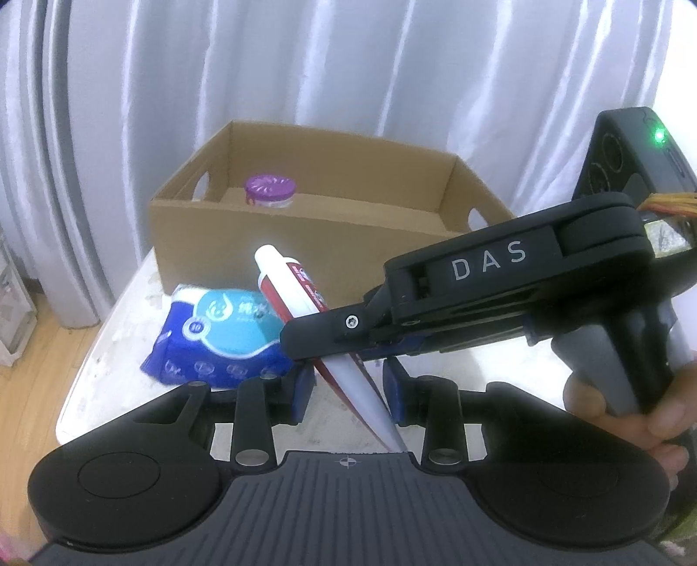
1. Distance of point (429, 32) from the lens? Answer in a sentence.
The depth is 411 mm.
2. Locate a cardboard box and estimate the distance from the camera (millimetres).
(305, 244), 248 mm
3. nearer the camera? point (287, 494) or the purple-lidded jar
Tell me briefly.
Point (287, 494), I think.
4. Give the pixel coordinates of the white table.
(113, 348)
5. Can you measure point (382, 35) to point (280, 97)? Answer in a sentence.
I'd say 205 mm.
